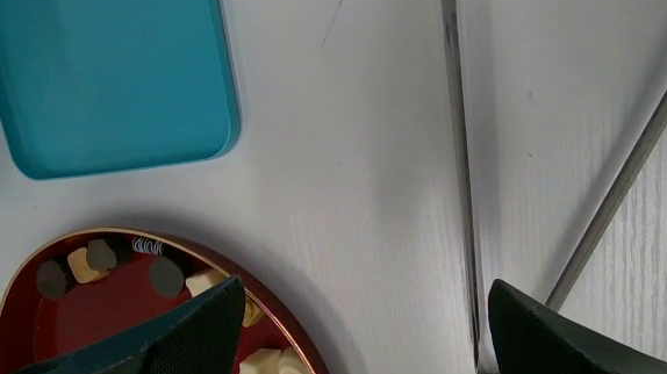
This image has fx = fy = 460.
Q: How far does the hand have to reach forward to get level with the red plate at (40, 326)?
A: About 0.091 m
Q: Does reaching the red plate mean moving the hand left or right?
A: Left
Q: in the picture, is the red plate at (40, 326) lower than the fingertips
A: Yes
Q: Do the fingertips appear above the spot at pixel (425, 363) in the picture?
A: Yes
